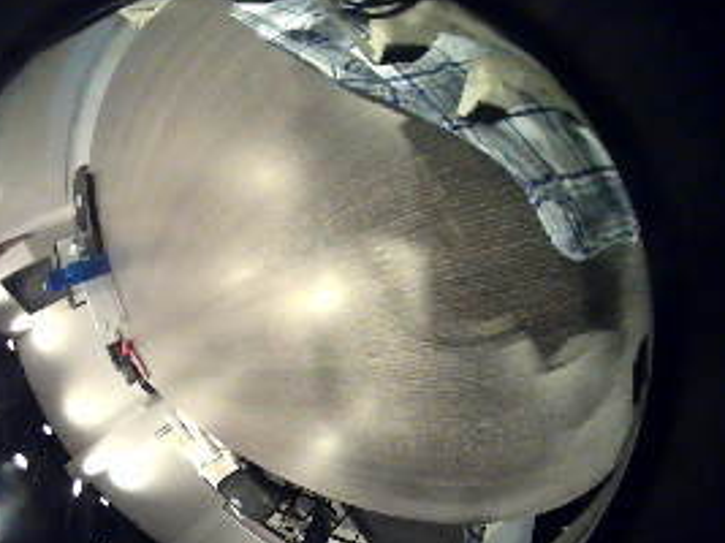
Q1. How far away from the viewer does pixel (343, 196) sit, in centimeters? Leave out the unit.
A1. 10.4

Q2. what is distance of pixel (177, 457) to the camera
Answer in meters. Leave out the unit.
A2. 1.711

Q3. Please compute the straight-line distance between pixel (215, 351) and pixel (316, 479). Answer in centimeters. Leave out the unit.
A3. 21.5

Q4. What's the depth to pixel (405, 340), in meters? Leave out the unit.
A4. 0.108

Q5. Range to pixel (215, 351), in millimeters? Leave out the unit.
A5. 174

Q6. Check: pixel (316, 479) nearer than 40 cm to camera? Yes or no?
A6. yes

